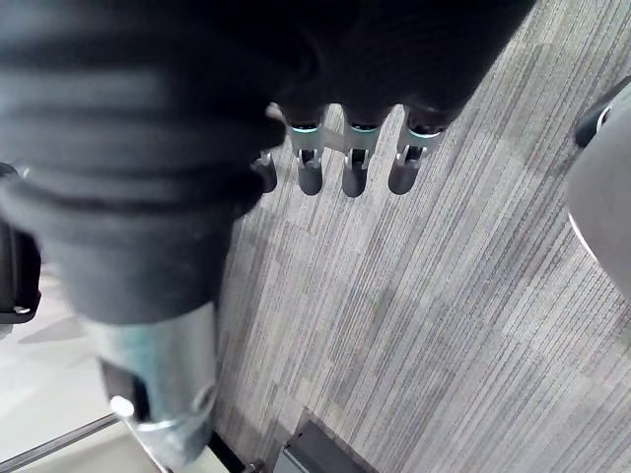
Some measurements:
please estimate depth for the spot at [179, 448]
7.7 centimetres
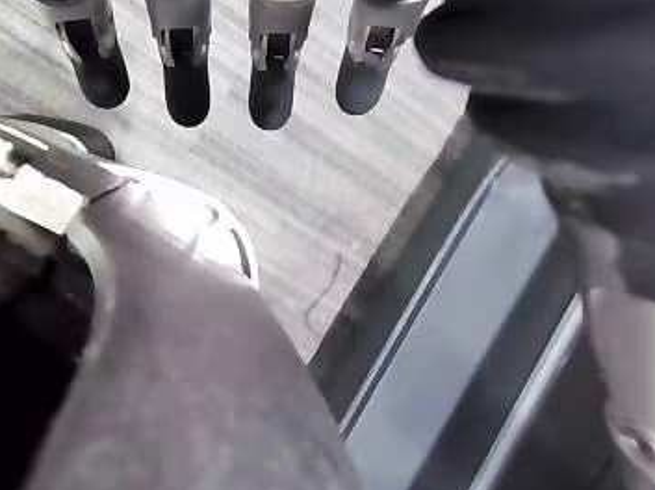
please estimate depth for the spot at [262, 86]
16.2 centimetres
